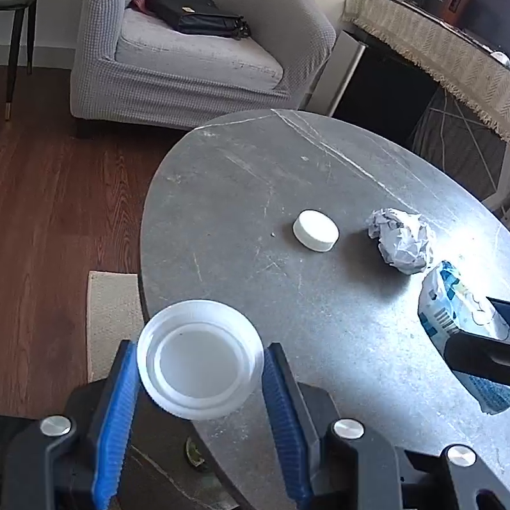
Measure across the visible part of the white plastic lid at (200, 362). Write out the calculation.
Real size ≈ 4.0 cm
Opposite edges: (200, 299), (200, 421)
Apparent size = 421 − 299 = 122 px
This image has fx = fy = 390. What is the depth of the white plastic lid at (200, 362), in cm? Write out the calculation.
Depth = focal length × real size ÷ apparent size = 390 × 4.0 ÷ 122 = 12.8 cm
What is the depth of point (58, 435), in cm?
7.2
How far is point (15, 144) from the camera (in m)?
1.064
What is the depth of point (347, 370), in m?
0.197
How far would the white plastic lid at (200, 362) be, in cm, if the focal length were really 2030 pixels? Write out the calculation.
Depth = focal length × real size ÷ apparent size = 2030 × 4.0 ÷ 122 = 66.6 cm
